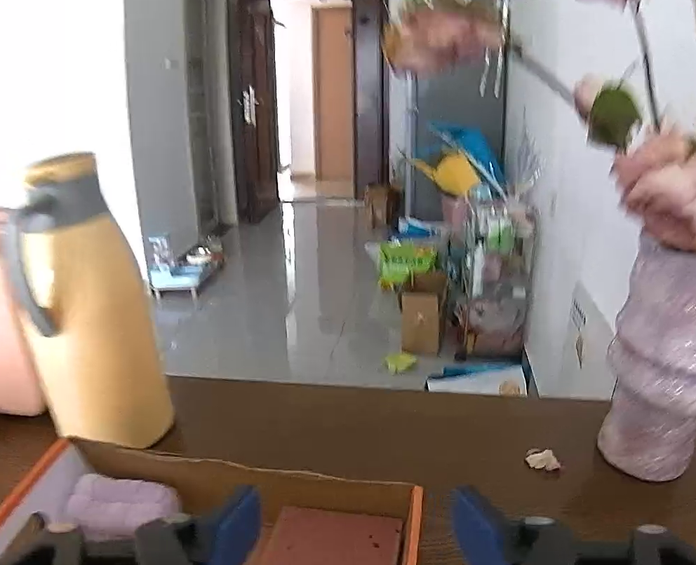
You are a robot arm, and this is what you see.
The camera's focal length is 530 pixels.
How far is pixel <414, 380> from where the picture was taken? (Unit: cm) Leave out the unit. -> 205.2
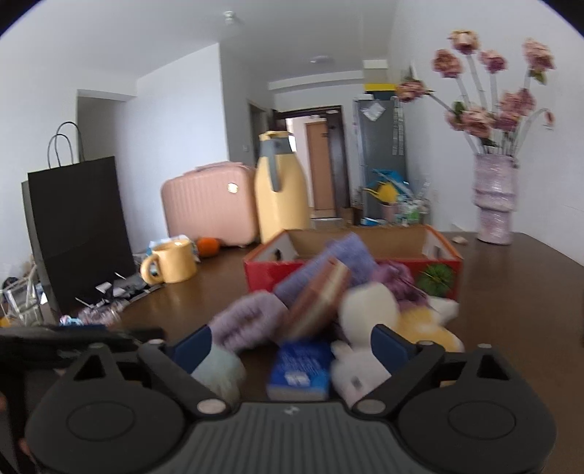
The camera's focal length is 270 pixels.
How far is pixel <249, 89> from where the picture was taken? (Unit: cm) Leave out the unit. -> 332.7
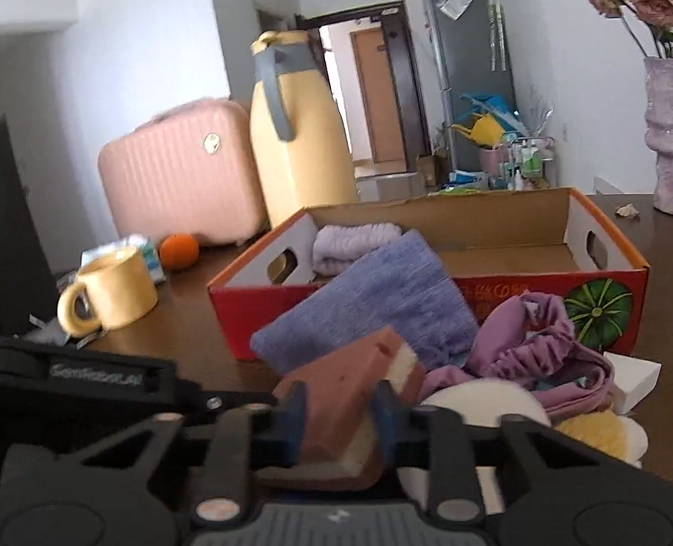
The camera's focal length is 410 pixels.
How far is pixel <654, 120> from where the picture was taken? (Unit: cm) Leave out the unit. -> 43.8
